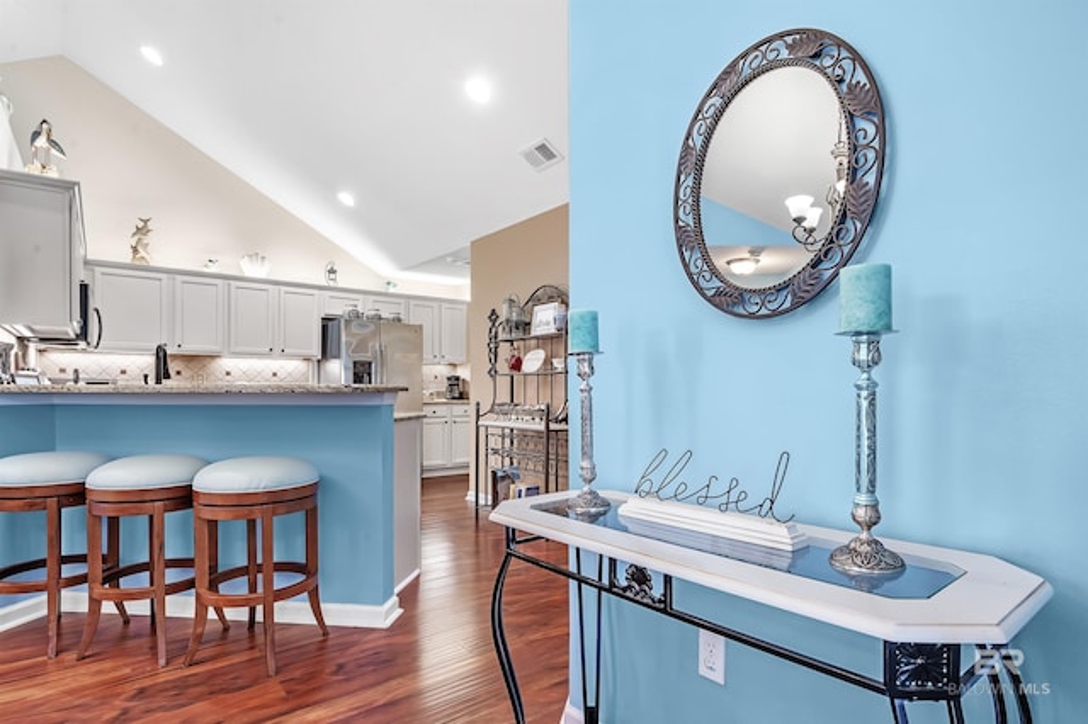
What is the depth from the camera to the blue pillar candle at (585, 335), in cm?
158.0
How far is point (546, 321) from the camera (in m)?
4.664
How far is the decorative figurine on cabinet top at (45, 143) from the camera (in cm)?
348.2
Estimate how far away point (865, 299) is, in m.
0.970
